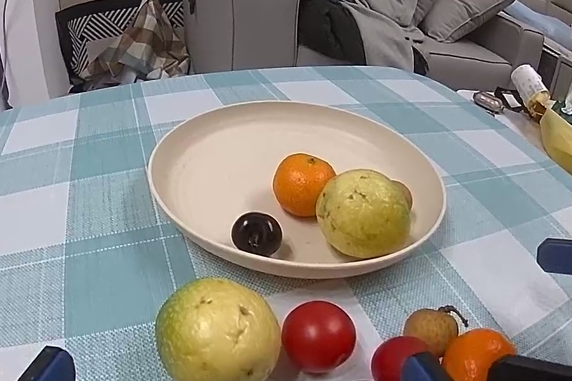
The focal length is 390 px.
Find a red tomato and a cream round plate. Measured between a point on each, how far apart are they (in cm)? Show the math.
Red tomato: at (319, 333), depth: about 15.2 cm
Cream round plate: at (213, 167), depth: about 27.9 cm
Difference across the image: about 10.2 cm
Depth difference = 27.9 - 15.2 = 12.7 cm
Distance = sqrt(difference across the image^2 + depth difference^2) = sqrt(10.2^2 + 12.7^2) = 16.3 cm
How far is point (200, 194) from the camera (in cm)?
25.6
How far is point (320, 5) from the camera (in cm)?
89.1
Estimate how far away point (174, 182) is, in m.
0.26
